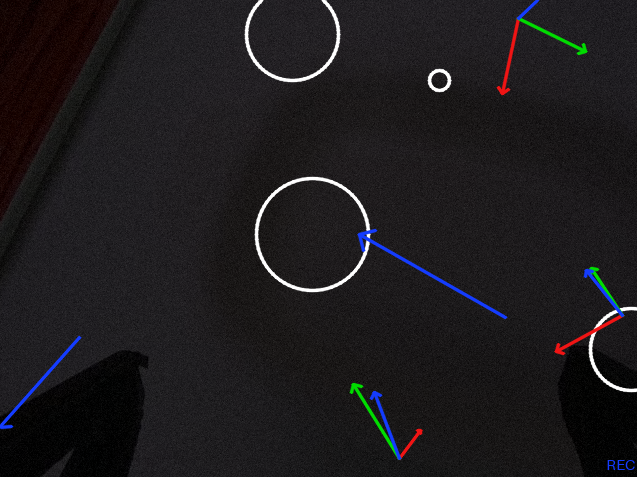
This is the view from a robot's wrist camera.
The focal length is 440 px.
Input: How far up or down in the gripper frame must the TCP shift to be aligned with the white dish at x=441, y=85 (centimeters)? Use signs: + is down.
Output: -3.9
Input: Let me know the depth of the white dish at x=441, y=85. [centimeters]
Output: 19.0
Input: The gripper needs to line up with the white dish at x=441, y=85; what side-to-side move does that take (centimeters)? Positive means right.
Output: +3.7
